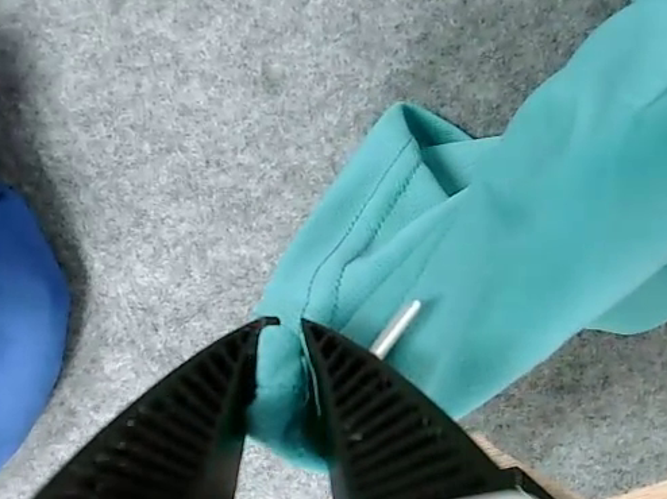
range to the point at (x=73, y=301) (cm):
25.6
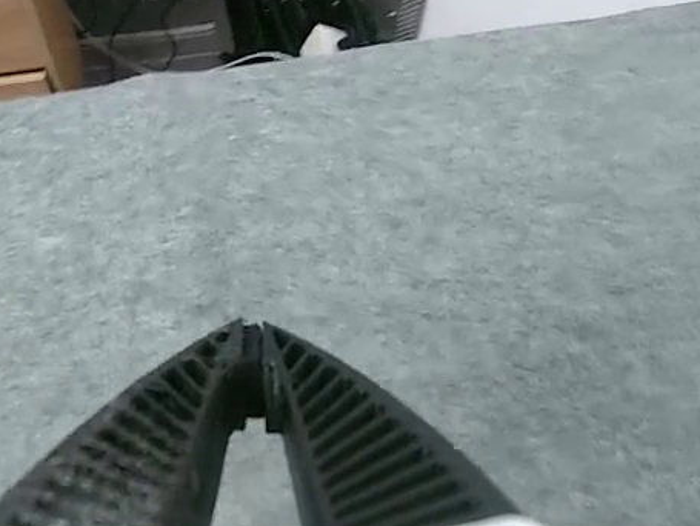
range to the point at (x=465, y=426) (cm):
29.0
